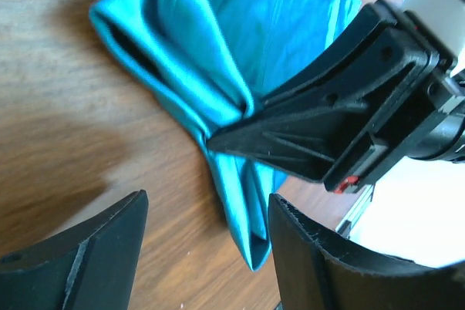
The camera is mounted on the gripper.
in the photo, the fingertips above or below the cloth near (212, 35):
below
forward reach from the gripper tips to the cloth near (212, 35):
2 inches
